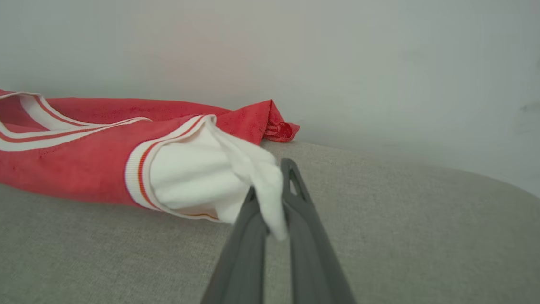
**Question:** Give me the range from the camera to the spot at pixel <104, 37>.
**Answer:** ~0.414m.

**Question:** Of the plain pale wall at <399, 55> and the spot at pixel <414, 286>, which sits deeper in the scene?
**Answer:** The plain pale wall at <399, 55>.

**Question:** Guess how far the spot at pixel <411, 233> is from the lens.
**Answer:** ~0.227m.

